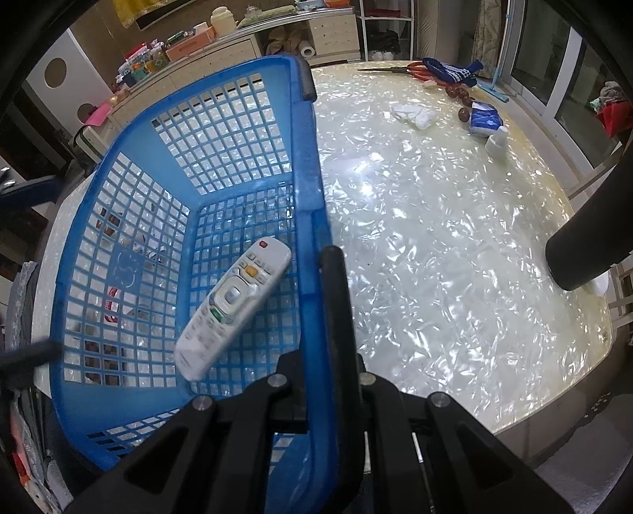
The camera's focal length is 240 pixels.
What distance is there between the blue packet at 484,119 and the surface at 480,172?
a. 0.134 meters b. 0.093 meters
b. 0.093 meters
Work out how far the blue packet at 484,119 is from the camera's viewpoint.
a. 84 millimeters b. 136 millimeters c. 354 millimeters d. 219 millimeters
d. 219 millimeters
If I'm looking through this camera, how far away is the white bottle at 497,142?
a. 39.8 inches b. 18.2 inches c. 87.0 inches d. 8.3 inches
d. 8.3 inches
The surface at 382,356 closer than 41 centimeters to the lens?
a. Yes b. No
a. Yes
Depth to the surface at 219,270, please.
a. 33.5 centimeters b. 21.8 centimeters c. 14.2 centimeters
b. 21.8 centimeters
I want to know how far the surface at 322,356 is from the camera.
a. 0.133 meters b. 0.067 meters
b. 0.067 meters
